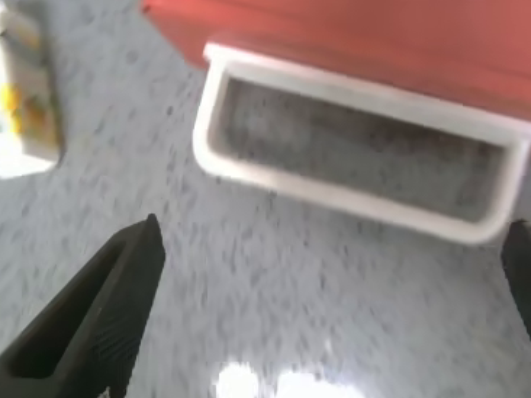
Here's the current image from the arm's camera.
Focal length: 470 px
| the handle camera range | 20.0 centimetres. |
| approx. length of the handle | 14.9 centimetres. |
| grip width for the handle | 5.7 centimetres. |
